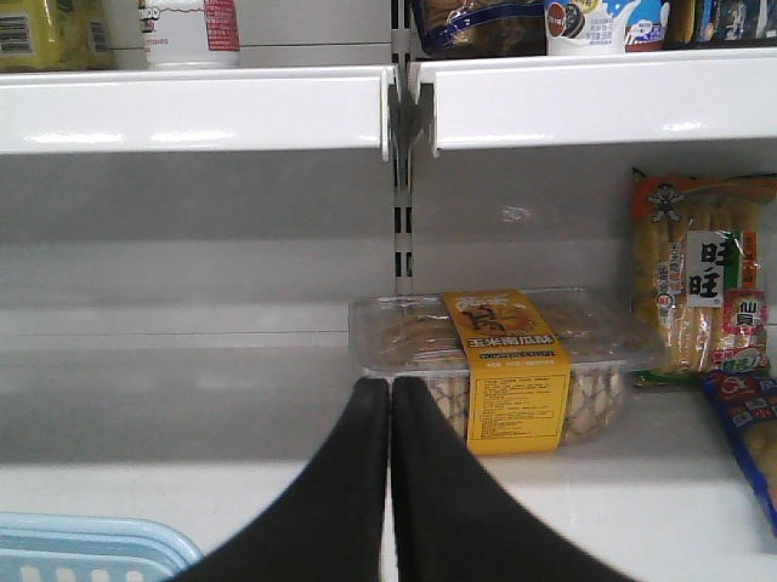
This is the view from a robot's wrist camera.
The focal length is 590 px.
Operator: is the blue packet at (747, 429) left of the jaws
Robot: no
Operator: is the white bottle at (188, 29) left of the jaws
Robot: yes
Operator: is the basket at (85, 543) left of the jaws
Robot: yes
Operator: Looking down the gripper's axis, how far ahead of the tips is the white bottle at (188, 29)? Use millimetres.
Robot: 244mm
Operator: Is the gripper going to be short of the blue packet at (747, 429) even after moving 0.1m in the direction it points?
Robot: yes
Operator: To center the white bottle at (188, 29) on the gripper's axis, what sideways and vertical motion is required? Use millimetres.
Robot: left: 103mm and up: 79mm
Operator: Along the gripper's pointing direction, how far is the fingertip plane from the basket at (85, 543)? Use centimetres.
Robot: 11.7cm
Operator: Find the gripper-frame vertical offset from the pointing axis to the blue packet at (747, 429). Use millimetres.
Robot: down: 201mm
